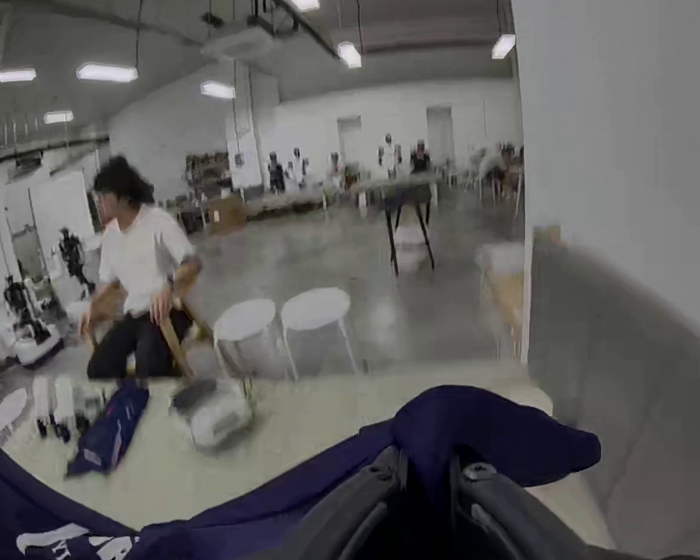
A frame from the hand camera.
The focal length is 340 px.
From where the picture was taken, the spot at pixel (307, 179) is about 707 centimeters away.
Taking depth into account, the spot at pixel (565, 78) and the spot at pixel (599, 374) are 63 centimeters apart.
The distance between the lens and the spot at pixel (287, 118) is 685 centimeters.
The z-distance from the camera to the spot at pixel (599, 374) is 39 centimeters.
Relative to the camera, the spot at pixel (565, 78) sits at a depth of 56 centimeters.
